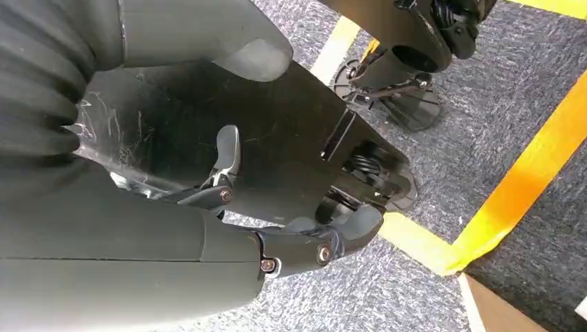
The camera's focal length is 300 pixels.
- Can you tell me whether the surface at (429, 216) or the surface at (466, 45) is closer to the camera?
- the surface at (466, 45)
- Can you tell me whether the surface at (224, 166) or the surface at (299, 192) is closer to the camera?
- the surface at (224, 166)
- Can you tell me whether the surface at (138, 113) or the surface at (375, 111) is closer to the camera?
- the surface at (138, 113)
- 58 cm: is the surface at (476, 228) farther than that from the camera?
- no
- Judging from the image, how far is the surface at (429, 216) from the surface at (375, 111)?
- 20.2 cm
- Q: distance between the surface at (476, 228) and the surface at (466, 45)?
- 32.6 cm
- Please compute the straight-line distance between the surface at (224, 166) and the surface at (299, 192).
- 6.0 cm
